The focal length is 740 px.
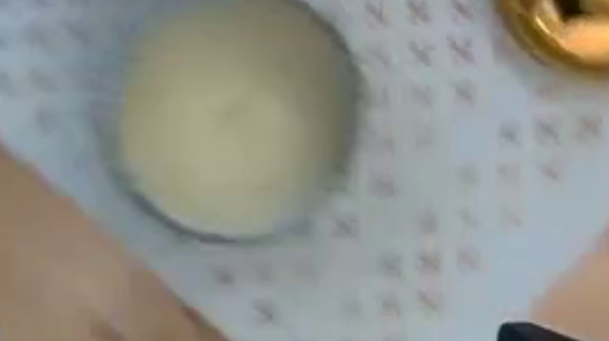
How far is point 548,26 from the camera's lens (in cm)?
20.2

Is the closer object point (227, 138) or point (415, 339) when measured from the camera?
point (227, 138)

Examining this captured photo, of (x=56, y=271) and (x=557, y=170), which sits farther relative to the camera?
(x=56, y=271)

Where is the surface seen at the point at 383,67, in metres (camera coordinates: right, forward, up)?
(0.020, 0.203, 0.026)

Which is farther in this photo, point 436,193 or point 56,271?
point 56,271

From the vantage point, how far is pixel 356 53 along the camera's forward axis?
0.20 m

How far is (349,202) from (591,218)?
0.216 feet

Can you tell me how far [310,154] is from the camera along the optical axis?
0.578 feet

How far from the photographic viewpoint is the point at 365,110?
0.667ft

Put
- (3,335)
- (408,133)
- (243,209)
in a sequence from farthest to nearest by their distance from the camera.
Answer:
1. (3,335)
2. (408,133)
3. (243,209)

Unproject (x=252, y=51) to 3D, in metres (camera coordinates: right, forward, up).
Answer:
(-0.013, 0.179, 0.028)

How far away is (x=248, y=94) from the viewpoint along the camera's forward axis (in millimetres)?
179

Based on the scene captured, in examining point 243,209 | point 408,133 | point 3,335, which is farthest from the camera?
point 3,335

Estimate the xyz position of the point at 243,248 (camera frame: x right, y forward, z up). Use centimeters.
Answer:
(-1.7, 20.0, -2.1)

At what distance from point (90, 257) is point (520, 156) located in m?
0.20

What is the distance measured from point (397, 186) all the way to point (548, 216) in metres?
0.04

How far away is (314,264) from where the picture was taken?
7.99 inches

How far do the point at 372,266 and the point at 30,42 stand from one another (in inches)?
4.24

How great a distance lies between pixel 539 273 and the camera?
0.695ft

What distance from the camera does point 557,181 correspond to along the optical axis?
21.2 cm

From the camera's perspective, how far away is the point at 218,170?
17.6cm

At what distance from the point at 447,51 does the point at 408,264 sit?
0.186ft

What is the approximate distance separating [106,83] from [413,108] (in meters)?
0.08
